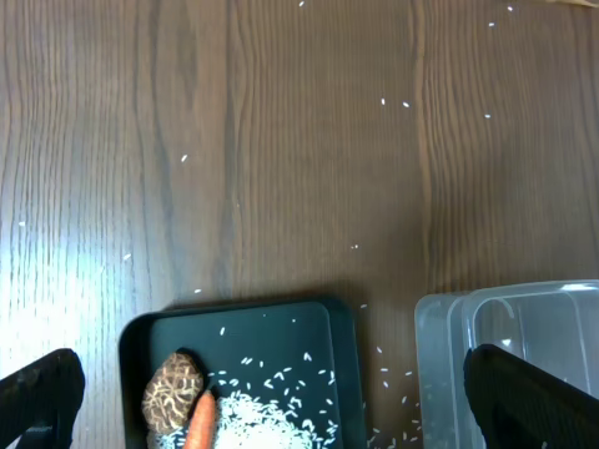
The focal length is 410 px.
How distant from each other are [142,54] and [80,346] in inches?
10.52

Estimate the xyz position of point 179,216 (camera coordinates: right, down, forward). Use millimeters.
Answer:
(-109, -7, 359)

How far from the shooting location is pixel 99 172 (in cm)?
34.8

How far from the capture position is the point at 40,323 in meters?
0.324

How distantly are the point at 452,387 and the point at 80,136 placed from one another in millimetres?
377

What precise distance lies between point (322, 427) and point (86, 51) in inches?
15.82

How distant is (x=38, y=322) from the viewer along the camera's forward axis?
12.75 inches

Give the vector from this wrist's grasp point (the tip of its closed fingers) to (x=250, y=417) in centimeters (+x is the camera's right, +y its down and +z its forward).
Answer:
(-3.6, 13.4, 25.4)

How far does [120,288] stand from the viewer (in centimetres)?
34.1

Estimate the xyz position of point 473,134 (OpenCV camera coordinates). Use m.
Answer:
(0.181, -0.094, 0.433)

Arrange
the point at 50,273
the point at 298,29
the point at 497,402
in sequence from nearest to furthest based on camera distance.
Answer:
the point at 497,402, the point at 50,273, the point at 298,29

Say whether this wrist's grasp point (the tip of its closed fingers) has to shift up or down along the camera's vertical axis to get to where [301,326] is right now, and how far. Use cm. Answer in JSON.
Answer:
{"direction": "down", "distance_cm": 5.8}

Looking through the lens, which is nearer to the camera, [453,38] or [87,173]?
[87,173]

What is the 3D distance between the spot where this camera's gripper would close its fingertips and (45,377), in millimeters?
48

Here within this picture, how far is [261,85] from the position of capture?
0.389 metres

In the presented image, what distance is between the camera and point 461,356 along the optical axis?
1.007ft

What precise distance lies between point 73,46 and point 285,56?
19.6cm

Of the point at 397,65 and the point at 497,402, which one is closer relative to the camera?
the point at 497,402

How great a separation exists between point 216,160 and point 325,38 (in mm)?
168

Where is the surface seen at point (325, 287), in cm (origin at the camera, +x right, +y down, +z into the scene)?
(2.3, 5.9, 38.1)

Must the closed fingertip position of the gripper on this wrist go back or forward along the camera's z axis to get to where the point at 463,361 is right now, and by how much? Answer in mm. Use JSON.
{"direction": "forward", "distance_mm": 209}

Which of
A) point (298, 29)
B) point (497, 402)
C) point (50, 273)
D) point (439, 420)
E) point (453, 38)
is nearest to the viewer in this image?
point (497, 402)

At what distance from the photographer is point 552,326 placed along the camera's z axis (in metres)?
0.382

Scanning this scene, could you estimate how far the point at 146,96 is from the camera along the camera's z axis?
1.194 ft

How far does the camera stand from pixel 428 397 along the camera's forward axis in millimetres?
382

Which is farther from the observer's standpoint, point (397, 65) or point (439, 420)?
point (397, 65)

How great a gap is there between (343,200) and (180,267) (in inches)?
6.51
